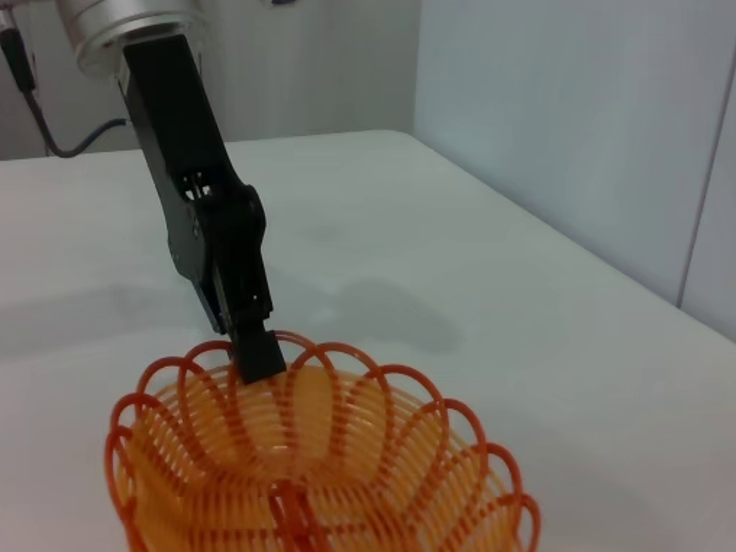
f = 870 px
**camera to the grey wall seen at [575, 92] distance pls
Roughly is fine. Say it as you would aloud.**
Sixty-seven centimetres

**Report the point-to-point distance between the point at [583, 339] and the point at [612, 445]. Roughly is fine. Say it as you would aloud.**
Eleven centimetres

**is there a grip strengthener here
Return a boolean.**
False

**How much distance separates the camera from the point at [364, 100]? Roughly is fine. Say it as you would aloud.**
One hundred ten centimetres

